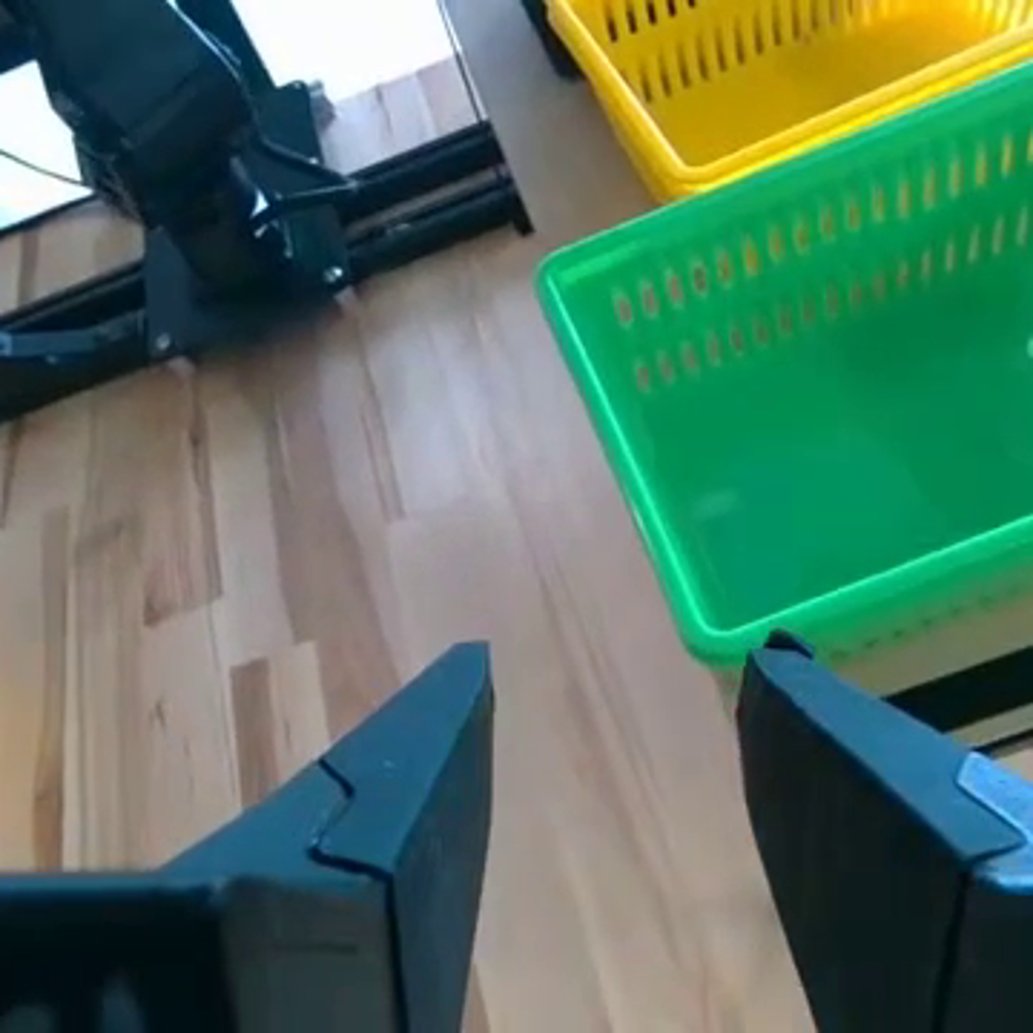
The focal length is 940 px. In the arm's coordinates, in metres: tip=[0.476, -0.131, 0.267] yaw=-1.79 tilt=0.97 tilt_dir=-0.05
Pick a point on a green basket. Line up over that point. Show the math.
Green basket: pixel (1005, 334)
Where the gripper would land: (750, 986)
Error right in the picture ~ 0.093 m
Error up in the picture ~ 0.134 m
Picture right, in the arm's axes = (cos(yaw), sin(yaw)) = (cos(-1.79), sin(-1.79)) = (-0.217, -0.976)
Picture up, in the arm's axes = (-sin(yaw), cos(yaw)) = (0.976, -0.217)
Move = error right * picture right + error up * picture up = 0.093 * (-0.217, -0.976) + 0.134 * (0.976, -0.217) = (0.111, -0.120) m
Goal = tip + move = (0.476, -0.131) + (0.111, -0.120) = (0.587, -0.251) m
Distance to move = sqrt(0.111**2 + (-0.120)**2) = 0.163 m
Lined up already (within 0.02 m)? 0.163 >= 0.02, so no
